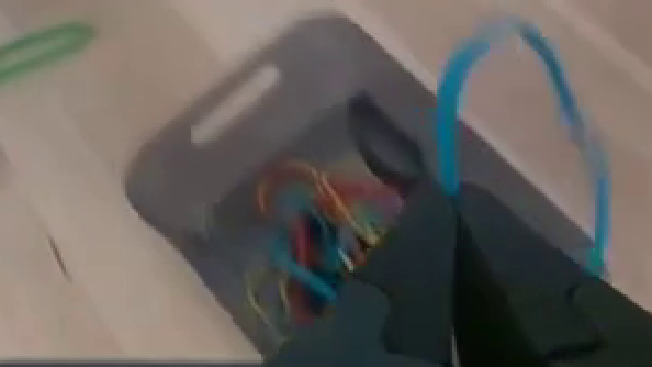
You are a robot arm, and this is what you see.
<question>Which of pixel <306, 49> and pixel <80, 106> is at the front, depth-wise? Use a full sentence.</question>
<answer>Comparing how far pixel <306, 49> and pixel <80, 106> are from the camera, the nearer is pixel <306, 49>.</answer>
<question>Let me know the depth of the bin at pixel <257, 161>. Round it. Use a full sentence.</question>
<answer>The bin at pixel <257, 161> is at a depth of 41 cm.</answer>
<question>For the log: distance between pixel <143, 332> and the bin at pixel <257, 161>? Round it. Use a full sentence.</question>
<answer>In the real scene, pixel <143, 332> and the bin at pixel <257, 161> are separated by 11 cm, point to point.</answer>
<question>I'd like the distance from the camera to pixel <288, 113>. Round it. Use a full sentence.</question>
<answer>The range from the camera to pixel <288, 113> is 40 cm.</answer>
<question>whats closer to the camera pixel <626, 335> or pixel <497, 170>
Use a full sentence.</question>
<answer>Between pixel <626, 335> and pixel <497, 170>, the lens is nearest to pixel <626, 335>.</answer>
